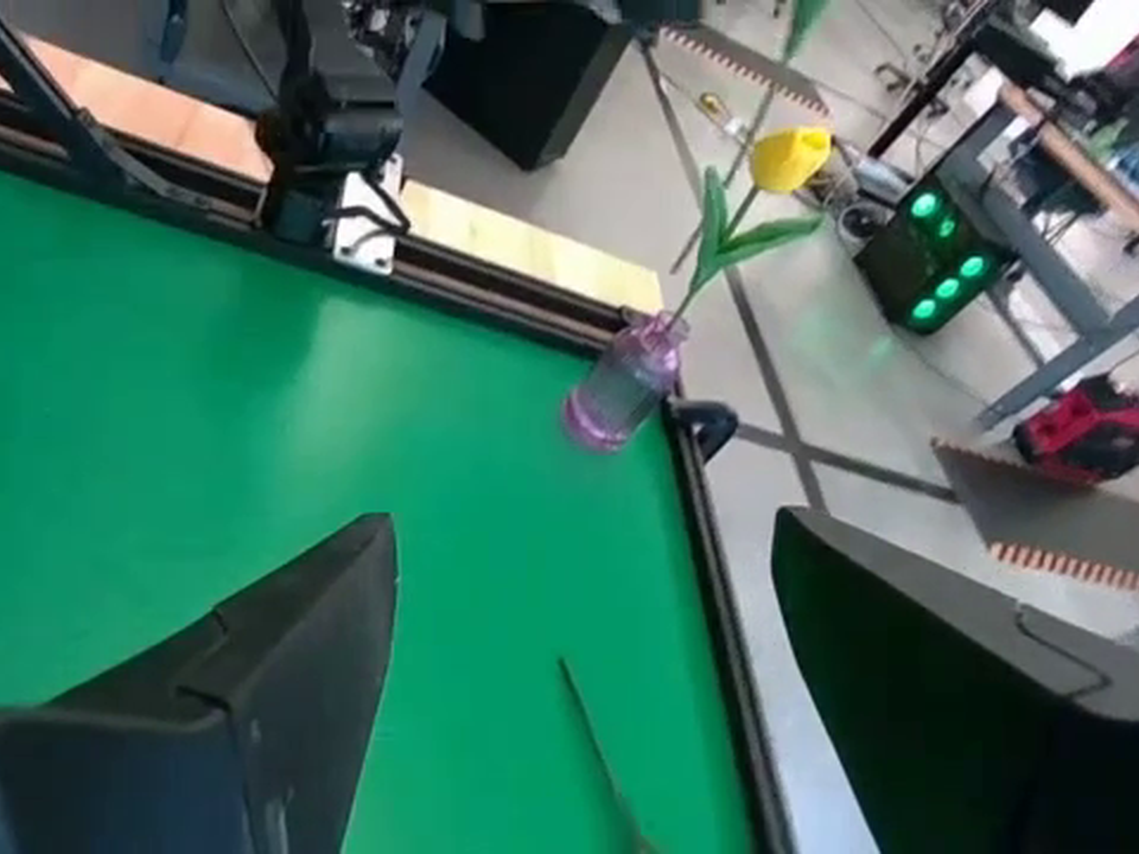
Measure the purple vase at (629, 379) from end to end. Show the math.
Actual size ≈ 12.8 cm
Endpoints: (580, 440), (678, 321)
Size in the image = sqrt((678 - 580)^2 + (440 - 321)^2) = 154 px
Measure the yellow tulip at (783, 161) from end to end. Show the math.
Actual size ≈ 3.9 cm
Endpoints: (751, 161), (824, 161)
Size in the image = 824 - 751 = 73 px
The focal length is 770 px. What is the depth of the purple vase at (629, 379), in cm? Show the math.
Depth = focal length * actual size / size in the image = 770 * 12.8 / 154 = 64.0 cm
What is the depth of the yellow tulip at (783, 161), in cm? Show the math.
Depth = focal length * actual size / size in the image = 770 * 3.9 / 73 = 41.1 cm
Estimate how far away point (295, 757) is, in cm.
6.9
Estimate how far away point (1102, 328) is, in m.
2.73
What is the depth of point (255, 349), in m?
0.58
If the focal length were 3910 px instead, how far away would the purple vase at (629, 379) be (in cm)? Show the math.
Depth = focal length * actual size / size in the image = 3910 * 12.8 / 154 = 325.0 cm
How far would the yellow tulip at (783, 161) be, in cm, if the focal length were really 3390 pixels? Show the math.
Depth = focal length * actual size / size in the image = 3390 * 3.9 / 73 = 181.1 cm
